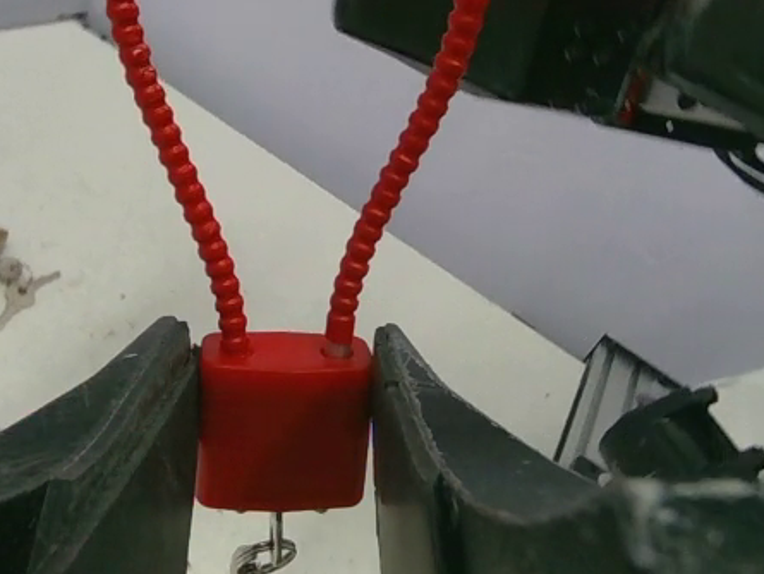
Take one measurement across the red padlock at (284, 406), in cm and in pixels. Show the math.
True span ≈ 3.4 cm
Endpoints: (282, 511), (287, 333)
Span in the image = √((287 - 282)² + (511 - 333)²) = 178 px
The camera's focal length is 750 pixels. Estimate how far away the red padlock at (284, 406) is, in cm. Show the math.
Depth = focal length × true span / span in the image = 750 × 3.4 / 178 = 14.3 cm
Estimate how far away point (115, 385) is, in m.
0.105
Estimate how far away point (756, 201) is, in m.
0.668
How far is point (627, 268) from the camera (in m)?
0.745
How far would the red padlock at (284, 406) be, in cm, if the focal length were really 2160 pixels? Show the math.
Depth = focal length × true span / span in the image = 2160 × 3.4 / 178 = 41.3 cm
